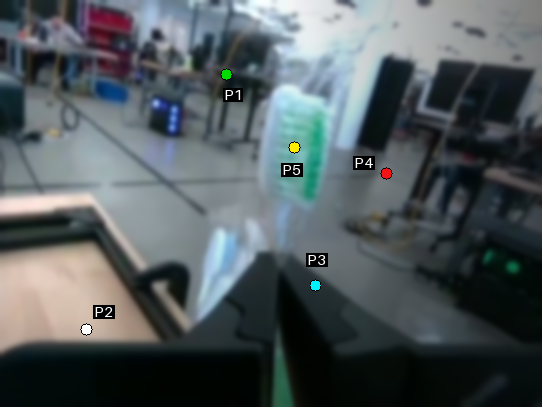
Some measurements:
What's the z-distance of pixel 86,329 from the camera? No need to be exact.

approx. 0.4 meters

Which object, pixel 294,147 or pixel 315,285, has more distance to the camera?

pixel 294,147

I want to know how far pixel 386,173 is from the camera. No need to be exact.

approx. 5.5 meters

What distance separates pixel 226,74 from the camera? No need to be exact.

approx. 4.8 meters

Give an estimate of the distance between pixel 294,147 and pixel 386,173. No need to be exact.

approx. 5.7 meters

